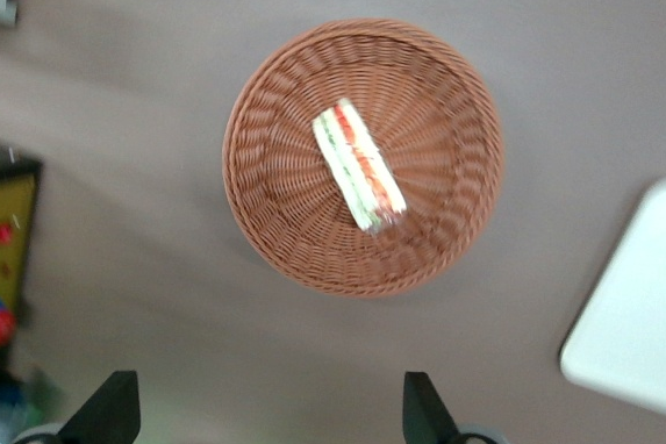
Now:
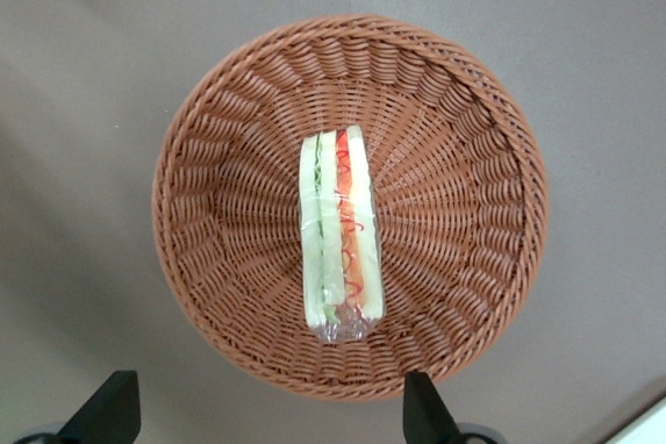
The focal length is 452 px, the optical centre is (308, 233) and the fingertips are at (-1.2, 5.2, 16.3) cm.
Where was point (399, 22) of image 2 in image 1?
[343, 20]
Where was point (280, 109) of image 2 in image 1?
[289, 108]
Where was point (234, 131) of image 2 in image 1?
[264, 135]
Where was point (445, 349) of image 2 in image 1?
[464, 225]
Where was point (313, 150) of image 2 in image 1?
[321, 125]
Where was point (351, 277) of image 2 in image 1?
[377, 190]
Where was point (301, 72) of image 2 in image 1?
[294, 77]
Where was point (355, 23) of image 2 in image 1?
[317, 32]
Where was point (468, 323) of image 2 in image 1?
[473, 201]
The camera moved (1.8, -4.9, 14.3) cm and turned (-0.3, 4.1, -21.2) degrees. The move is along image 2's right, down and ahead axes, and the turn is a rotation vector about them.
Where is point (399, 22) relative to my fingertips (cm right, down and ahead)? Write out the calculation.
Match in image 1: (343, 20)
Lens distortion: small
Without the rotation = (343, 20) rotated by (0.3, -4.1, 21.2) degrees = (386, 40)
Parallax in y = 40 - 22 = 18 px
Pixels from centre = 40 - 233 = -193 px
Depth = (focal length · move down - pixels from centre · move ahead) / parallax = (452 · (-4.9) - (-193) · 14.3) / 18 = (-2214.8 - (-2759.9)) / 18 = 545.1 / 18 = 30.3 cm
Right of the camera = (x - centre x) · depth / focal length = (399 - 308) · 30.3 / 452 = 6.1 cm
Down from the camera = (y - centre y) · depth / focal length = (22 - 233) · 30.3 / 452 = -14.1 cm
From the fingertips = (right, down, depth) - fingertips = (6.1, -14.1, 30.3) - (-1.2, 5.2, 16.3) = (7.3, -19.3, 14.0) cm
Between the fingers? no
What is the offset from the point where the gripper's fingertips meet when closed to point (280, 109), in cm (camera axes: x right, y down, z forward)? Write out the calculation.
Match in image 1: (289, 108)
Lens distortion: small
Without the rotation = (289, 108) rotated by (0.3, -4.1, 21.2) degrees = (304, 101)
Parallax in x = 304 - 280 = 24 px
Pixels from centre = 304 - 308 = -4 px
Depth = (focal length · move right - pixels from centre · move ahead) / parallax = (452 · 1.8 - (-4) · 14.3) / 24 = (813.6 - (-57.2)) / 24 = 870.8 / 24 = 36.3 cm
Right of the camera = (x - centre x) · depth / focal length = (280 - 308) · 36.3 / 452 = -2.2 cm
Down from the camera = (y - centre y) · depth / focal length = (109 - 233) · 36.3 / 452 = -10.0 cm
From the fingertips = (right, down, depth) - fingertips = (-2.2, -10.0, 36.3) - (-1.2, 5.2, 16.3) = (-1.0, -15.2, 20.0) cm
Between the fingers? no
